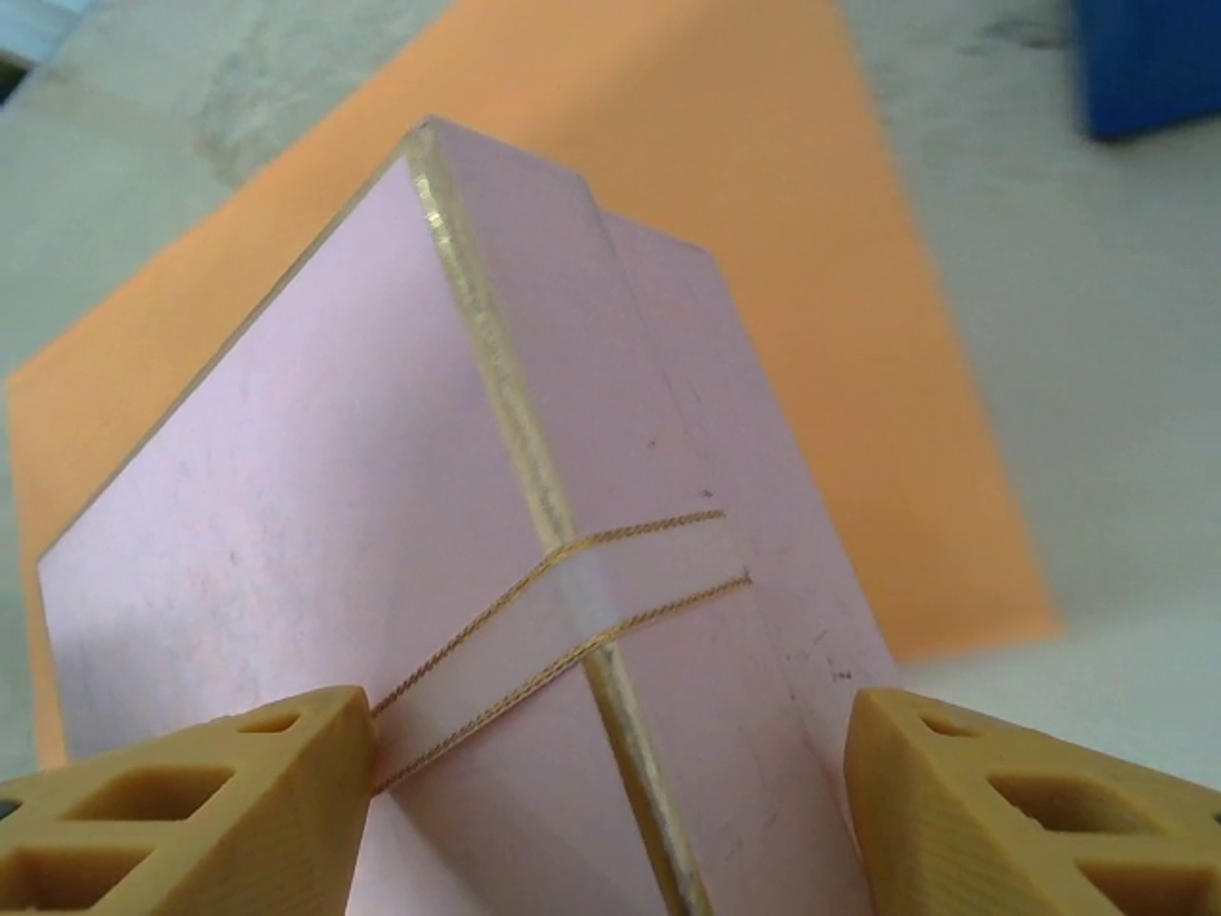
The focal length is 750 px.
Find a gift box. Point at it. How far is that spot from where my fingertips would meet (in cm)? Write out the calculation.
Where the fingertips would meet: at (611, 724), depth ~ 9.4 cm
Gift box: at (485, 481), depth ~ 8.3 cm
Forward = object depth - fingertip depth = 8.3 - 9.4 = -1.1 cm
Right of the fingertips ~ -1.4 cm
Down from the fingertips ~ -3.1 cm
Straight-line distance = sqrt(forward**2 + right**2 + down**2) = sqrt((-1.1)**2 + (-1.4)**2 + (-3.1)**2) = 3.6 cm
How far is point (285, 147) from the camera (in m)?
0.362
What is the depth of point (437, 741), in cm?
9.0
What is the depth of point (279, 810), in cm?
7.1
